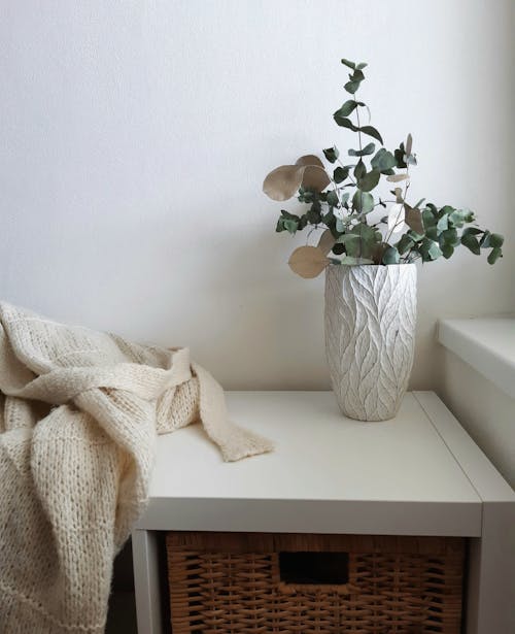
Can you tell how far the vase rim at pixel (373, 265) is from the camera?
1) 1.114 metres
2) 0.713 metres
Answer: 1
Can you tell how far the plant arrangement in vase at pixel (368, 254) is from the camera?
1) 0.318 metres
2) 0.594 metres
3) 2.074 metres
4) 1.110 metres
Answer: 4
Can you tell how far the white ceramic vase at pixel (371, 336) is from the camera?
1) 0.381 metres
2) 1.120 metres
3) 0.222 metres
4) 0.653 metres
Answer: 2
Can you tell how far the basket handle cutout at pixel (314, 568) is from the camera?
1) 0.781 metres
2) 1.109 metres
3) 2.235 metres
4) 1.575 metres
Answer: 2
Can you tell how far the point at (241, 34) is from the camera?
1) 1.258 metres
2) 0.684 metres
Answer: 1
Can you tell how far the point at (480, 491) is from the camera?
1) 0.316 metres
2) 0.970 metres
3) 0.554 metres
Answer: 2
